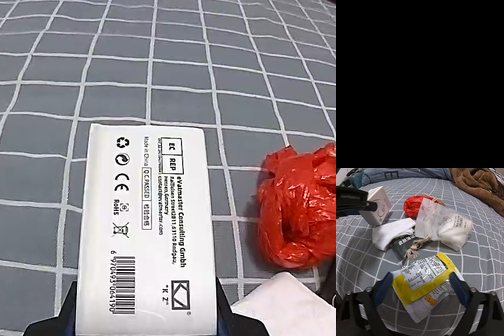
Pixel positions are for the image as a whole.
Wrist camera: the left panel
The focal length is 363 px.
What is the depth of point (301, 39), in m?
0.34
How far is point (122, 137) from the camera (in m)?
0.12
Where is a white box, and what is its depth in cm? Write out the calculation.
Location: (147, 232)
Opposite edges: (81, 232), (213, 236)
Apparent size = √((213 − 81)² + (236 − 232)²) = 132 px
Actual size ≈ 3.8 cm
Depth = focal length × actual size / apparent size = 363 × 3.8 / 132 = 10.4 cm
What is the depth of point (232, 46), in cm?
31.0
